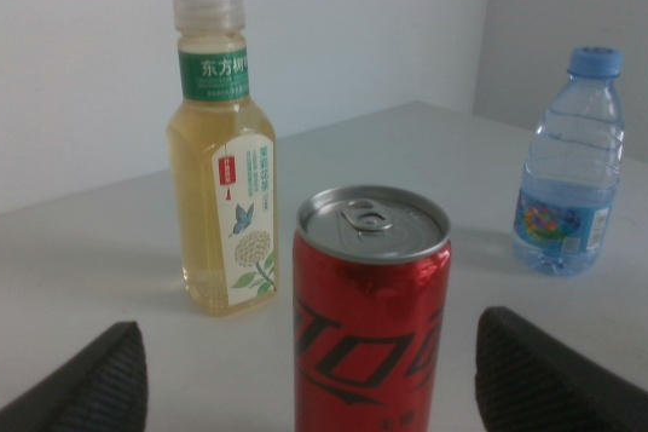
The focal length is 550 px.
Query: Would rotating the camera to the right push the tea bottle at <221, 178> further from the centre of view?
Result: yes
Query: If the camera swivels sideways, in which direction, right or left, does the tea bottle at <221, 178> get centred before it is lost?
Result: left
